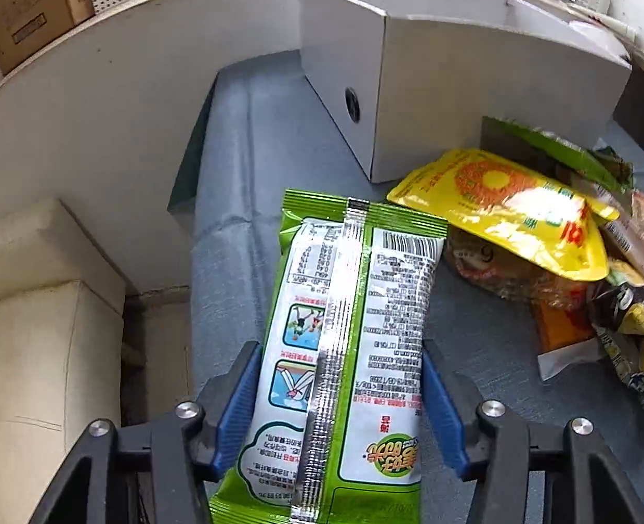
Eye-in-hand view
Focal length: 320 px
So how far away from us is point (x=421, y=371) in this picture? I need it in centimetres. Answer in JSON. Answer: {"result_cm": 10}
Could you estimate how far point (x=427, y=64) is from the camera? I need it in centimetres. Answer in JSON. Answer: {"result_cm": 14}
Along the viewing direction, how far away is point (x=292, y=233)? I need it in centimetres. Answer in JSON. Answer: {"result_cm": 14}
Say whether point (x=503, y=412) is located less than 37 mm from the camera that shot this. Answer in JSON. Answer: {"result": false}
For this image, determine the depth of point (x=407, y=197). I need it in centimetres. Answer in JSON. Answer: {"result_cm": 18}
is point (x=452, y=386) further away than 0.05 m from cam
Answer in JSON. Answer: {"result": true}
